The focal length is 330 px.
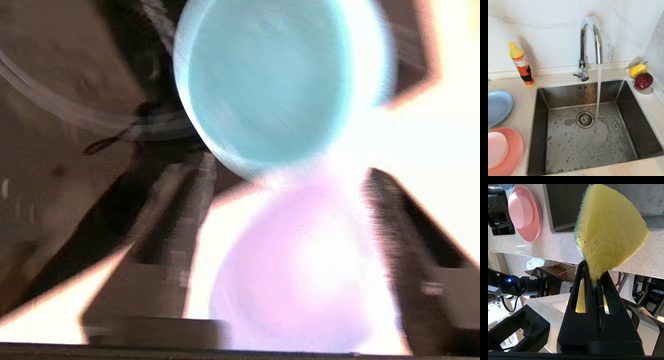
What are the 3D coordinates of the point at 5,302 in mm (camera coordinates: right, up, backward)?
(-179, -94, -257)

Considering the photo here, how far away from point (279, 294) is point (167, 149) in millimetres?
168

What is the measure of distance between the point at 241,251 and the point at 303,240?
0.199ft

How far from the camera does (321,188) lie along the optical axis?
0.30 metres

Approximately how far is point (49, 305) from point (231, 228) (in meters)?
0.16

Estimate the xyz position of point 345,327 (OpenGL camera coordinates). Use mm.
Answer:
(109, -152, -329)

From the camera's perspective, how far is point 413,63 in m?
0.28

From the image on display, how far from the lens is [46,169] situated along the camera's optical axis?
0.25 m

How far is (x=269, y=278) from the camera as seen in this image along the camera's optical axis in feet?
0.98

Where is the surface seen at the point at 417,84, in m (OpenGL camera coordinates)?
(0.158, 0.086, -0.284)

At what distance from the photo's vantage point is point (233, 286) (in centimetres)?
29.2

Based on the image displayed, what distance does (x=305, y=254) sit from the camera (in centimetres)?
31.0

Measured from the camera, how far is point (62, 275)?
26.3cm

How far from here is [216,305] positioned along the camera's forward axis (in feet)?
0.95

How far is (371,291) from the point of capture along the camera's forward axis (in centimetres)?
33.1

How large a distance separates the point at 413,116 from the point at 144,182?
0.790 feet

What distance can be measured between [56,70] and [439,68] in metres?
0.31

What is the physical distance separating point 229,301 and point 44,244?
0.512 ft
